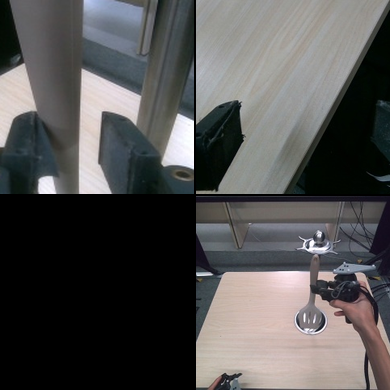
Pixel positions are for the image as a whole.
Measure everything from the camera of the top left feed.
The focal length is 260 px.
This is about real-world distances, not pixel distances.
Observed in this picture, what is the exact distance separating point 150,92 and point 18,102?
1.538 ft

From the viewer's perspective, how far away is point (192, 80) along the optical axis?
1874 millimetres

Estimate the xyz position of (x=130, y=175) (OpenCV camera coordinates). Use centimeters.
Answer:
(1.0, 2.4, 8.0)

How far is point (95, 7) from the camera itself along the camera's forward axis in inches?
103.85

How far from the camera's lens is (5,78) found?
62.8 centimetres

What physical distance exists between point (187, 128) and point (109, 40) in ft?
5.531

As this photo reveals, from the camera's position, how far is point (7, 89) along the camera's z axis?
595 mm

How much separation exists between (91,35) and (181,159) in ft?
6.070

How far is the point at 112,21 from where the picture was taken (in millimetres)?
2419

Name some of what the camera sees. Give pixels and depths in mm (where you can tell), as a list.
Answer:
- handle (52,61)
- shiny metal post (170,72): 127 mm

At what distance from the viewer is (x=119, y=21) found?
241.8cm

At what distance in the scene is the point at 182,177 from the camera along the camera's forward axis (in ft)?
0.248

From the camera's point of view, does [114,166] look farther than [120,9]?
No

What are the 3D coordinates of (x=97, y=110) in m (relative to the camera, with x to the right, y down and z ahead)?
(-0.001, 0.029, 0.558)

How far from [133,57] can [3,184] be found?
195.9 cm

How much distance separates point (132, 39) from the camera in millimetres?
2167

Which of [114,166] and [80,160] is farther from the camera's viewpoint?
[80,160]

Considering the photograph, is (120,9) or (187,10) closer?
(187,10)
